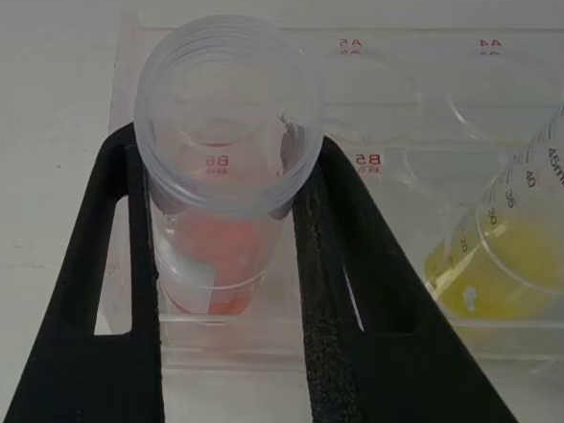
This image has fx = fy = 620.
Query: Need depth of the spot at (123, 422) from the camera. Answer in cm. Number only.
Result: 6.8
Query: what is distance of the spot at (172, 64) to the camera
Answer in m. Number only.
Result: 0.106
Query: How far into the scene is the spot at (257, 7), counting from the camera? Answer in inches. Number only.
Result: 10.7
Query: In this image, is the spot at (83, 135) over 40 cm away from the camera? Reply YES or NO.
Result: NO
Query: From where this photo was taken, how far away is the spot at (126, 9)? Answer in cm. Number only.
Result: 26.3
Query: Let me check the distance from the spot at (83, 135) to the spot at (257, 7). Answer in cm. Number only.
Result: 9.8
